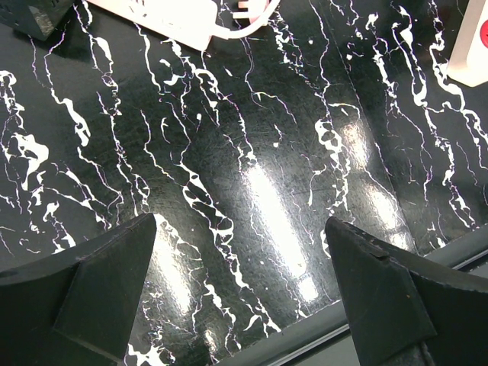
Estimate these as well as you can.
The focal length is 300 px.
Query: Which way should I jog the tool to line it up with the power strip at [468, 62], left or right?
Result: right
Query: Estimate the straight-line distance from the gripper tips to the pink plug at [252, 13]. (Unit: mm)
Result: 248 mm
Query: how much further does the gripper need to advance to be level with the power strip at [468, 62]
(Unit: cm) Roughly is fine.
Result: 24 cm
